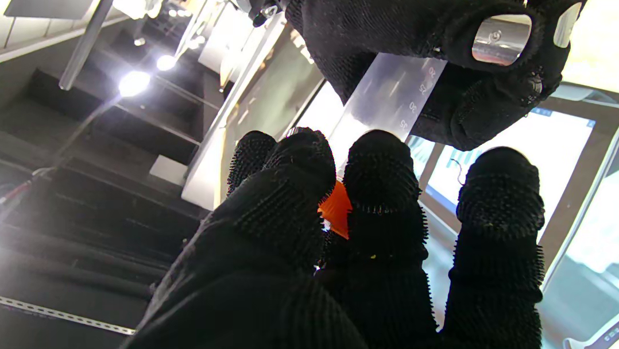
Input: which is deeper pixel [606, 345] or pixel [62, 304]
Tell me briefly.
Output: I'd go with pixel [62, 304].
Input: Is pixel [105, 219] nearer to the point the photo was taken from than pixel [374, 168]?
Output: no
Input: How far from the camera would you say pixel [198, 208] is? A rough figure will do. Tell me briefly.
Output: About 3.7 m.
